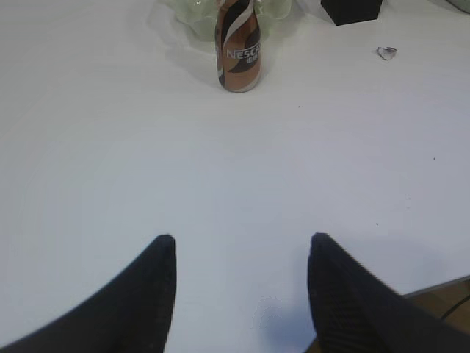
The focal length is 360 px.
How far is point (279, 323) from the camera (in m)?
0.32
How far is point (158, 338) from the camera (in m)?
0.10
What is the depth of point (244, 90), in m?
0.49
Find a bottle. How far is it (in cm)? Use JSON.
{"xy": [237, 27], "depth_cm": 41.9}
